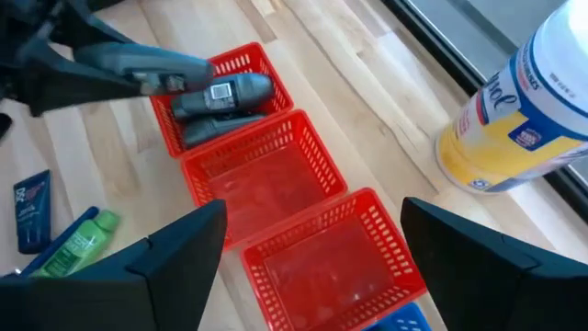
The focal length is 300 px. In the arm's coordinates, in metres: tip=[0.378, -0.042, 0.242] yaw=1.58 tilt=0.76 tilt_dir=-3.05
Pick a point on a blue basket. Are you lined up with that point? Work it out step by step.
Blue basket: at (409, 317)
Going straight down, the gripper lands at: (317, 266)
Offset right in the picture ≈ 0.087 m
Offset up in the picture ≈ -0.049 m
Picture right, in the arm's axes = (cos(yaw), sin(yaw)) = (cos(1.58), sin(1.58)) = (-0.009, 1.000)
Picture up, in the arm's axes = (-sin(yaw), cos(yaw)) = (-1.000, -0.009)
Move = offset right × picture right + offset up × picture up = 0.087 × (-0.009, 1.000) + (-0.049) × (-1.000, -0.009) = (0.048, 0.087) m
Goal = tip + move = (0.378, -0.042) + (0.048, 0.087) = (0.426, 0.045) m
Distance to move = √(0.048² + 0.087²) = 0.099 m
Lined up (within 0.02 m)? 0.099 ≥ 0.02, so no
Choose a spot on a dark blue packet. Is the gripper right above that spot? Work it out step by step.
Dark blue packet: at (33, 188)
Going straight down, the gripper lands at: (317, 266)
Offset right in the picture ≈ -0.350 m
Offset up in the picture ≈ 0.088 m
Picture right, in the arm's axes = (cos(yaw), sin(yaw)) = (cos(1.58), sin(1.58)) = (-0.009, 1.000)
Picture up, in the arm's axes = (-sin(yaw), cos(yaw)) = (-1.000, -0.009)
Move = offset right × picture right + offset up × picture up = -0.350 × (-0.009, 1.000) + 0.088 × (-1.000, -0.009) = (-0.085, -0.351) m
Goal = tip + move = (0.378, -0.042) + (-0.085, -0.351) = (0.293, -0.393) m
Distance to move = √((-0.085)² + (-0.351)²) = 0.361 m
Lined up (within 0.02 m)? 0.361 ≥ 0.02, so no
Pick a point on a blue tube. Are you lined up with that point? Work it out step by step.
Blue tube: at (90, 214)
Going straight down, the gripper lands at: (317, 266)
Offset right in the picture ≈ -0.271 m
Offset up in the picture ≈ 0.057 m
Picture right, in the arm's axes = (cos(yaw), sin(yaw)) = (cos(1.58), sin(1.58)) = (-0.009, 1.000)
Picture up, in the arm's axes = (-sin(yaw), cos(yaw)) = (-1.000, -0.009)
Move = offset right × picture right + offset up × picture up = -0.271 × (-0.009, 1.000) + 0.057 × (-1.000, -0.009) = (-0.055, -0.272) m
Goal = tip + move = (0.378, -0.042) + (-0.055, -0.272) = (0.323, -0.314) m
Distance to move = √((-0.055)² + (-0.272)²) = 0.278 m
Lined up (within 0.02 m)? 0.278 ≥ 0.02, so no
